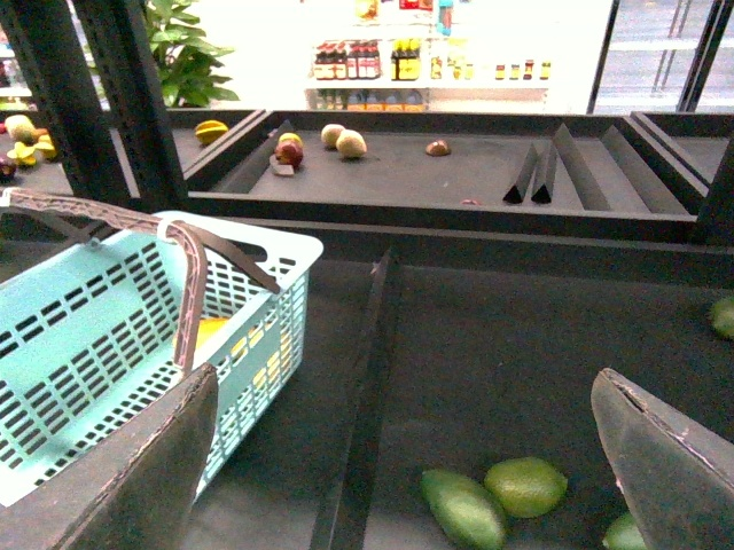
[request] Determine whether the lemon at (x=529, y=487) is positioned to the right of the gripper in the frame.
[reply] yep
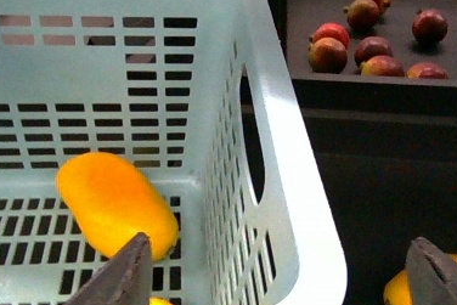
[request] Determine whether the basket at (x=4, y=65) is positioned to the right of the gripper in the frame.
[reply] nope
